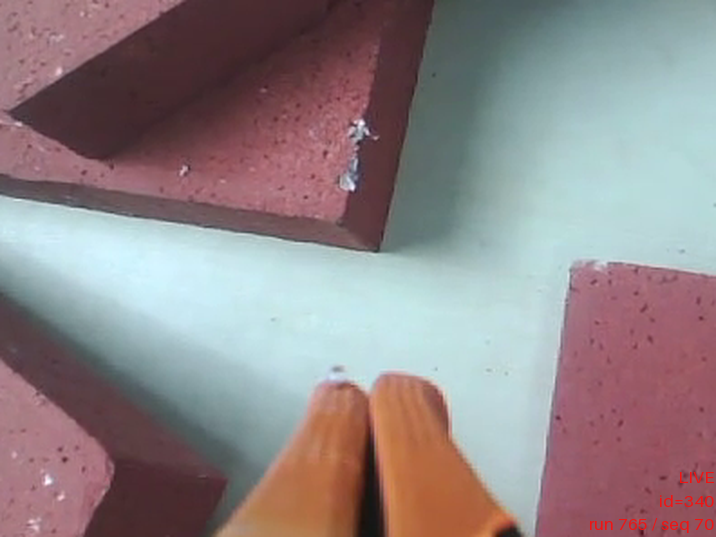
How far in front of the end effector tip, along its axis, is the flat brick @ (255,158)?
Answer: 7.6 inches.
